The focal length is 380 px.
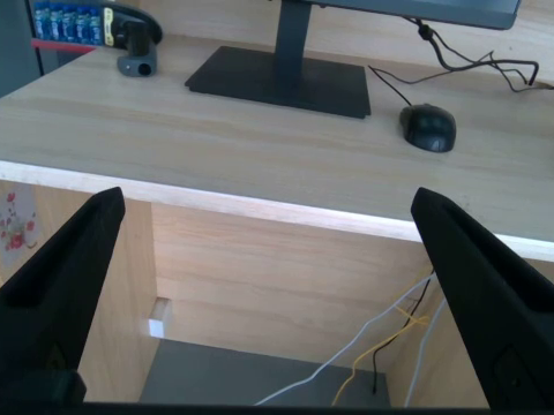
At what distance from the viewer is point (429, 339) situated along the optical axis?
0.91m

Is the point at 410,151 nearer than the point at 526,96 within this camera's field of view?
Yes

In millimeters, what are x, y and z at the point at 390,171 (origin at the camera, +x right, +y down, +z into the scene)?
(99, -32, 334)

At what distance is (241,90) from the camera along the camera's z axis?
0.43m

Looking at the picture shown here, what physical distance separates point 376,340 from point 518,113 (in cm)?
71.2

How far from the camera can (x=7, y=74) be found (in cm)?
218.0

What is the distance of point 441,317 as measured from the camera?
0.86 metres

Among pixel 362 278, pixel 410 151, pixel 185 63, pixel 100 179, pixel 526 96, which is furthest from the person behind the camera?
pixel 362 278

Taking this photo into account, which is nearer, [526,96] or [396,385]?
[526,96]

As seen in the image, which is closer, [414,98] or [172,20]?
[414,98]

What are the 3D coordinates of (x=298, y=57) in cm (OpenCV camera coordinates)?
(2.7, -19.4, 48.6)

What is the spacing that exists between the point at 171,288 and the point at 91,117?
2.303 feet

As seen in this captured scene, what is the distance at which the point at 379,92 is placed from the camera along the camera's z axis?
0.50 metres

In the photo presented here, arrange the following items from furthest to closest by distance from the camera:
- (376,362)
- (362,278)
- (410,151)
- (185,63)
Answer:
(376,362) > (362,278) > (185,63) > (410,151)

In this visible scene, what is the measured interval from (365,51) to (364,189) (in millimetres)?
438

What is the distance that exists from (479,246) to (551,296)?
22mm

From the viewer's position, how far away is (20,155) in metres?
0.27

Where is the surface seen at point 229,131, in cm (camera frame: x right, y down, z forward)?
(-4.5, -7.1, 34.7)

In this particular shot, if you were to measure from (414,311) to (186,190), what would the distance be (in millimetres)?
843

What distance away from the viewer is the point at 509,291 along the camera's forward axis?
0.09 metres

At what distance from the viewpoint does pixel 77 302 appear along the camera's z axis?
89mm

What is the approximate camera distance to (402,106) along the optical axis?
466mm

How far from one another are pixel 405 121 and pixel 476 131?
94 millimetres
